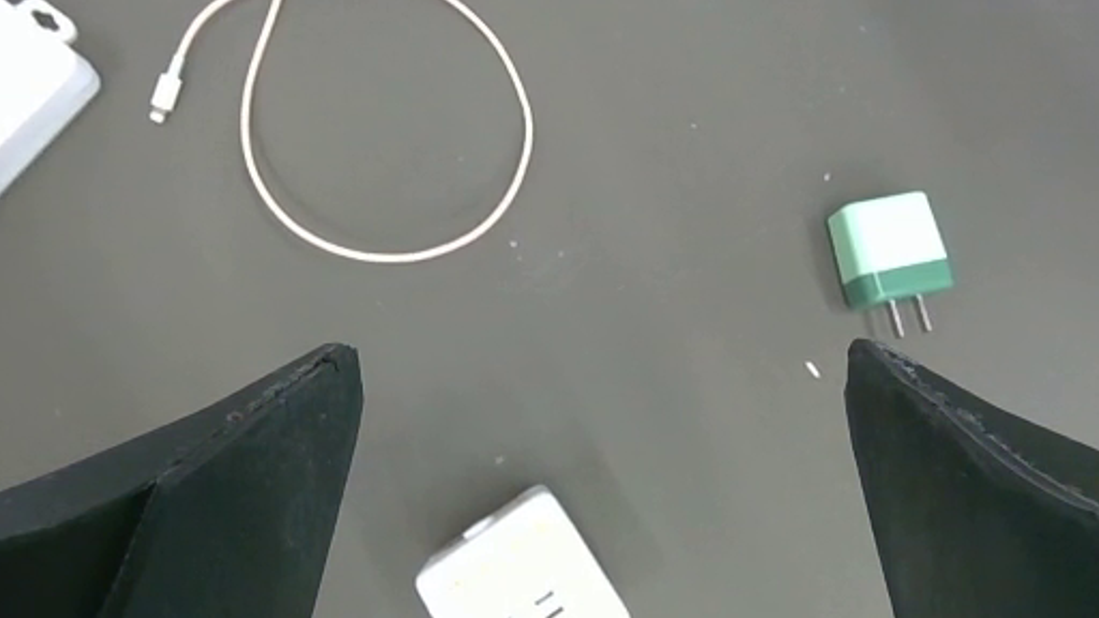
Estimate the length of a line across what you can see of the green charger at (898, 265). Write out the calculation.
Real size ≈ 4.5 cm
Edge pixels: (840, 280), (944, 254)
Size in pixels = √((944 − 840)² + (280 − 254)²) = 107 px
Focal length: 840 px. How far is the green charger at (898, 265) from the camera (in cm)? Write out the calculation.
Distance from the camera = focal length × real size / size in pixels = 840 × 4.5 / 107 = 35.3 cm
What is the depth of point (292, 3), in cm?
38.5
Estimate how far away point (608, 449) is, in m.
0.356
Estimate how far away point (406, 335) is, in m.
0.358
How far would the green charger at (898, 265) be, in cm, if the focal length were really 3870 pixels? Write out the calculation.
Distance from the camera = focal length × real size / size in pixels = 3870 × 4.5 / 107 = 162.8 cm
